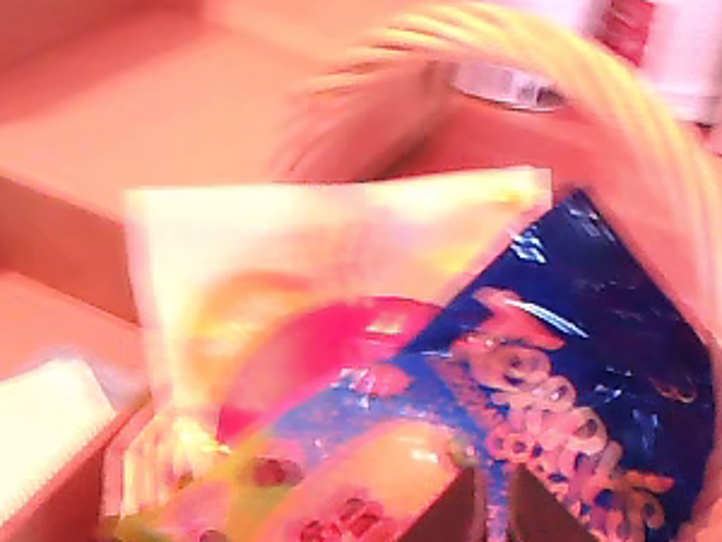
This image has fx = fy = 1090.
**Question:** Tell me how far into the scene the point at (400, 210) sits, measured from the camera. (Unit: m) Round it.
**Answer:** Roughly 0.32m.

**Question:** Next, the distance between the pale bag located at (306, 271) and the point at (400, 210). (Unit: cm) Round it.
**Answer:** Estimated: 3cm.

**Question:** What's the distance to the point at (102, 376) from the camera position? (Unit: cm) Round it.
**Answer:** Depth: 51cm.

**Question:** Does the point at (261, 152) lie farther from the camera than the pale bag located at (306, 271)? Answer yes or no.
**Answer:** Yes

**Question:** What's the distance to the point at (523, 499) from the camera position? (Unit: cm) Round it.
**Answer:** It's about 12cm away.

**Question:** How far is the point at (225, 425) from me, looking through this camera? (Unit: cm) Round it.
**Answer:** Somewhere near 31cm.

